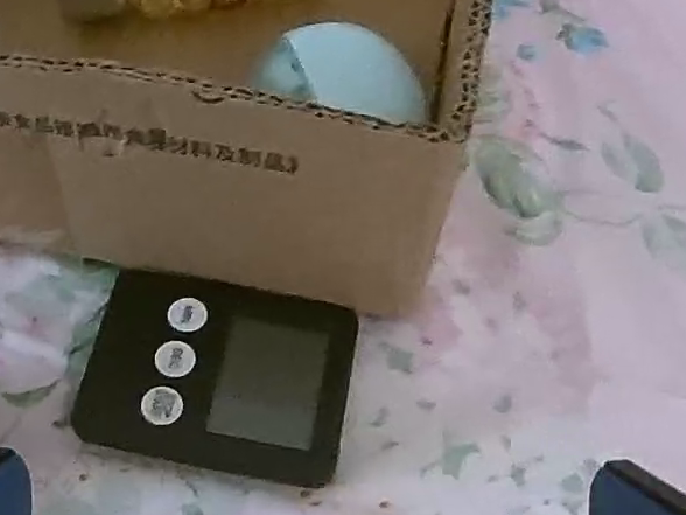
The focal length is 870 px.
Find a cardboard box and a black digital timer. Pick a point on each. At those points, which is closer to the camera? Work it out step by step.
Cardboard box: pixel (125, 143), depth ≈ 20.0 cm
Black digital timer: pixel (203, 375), depth ≈ 22.5 cm
Compare the depths: 20.0 < 22.5
Answer: cardboard box
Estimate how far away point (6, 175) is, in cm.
21.8
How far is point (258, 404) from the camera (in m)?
0.221
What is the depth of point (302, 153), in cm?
19.1
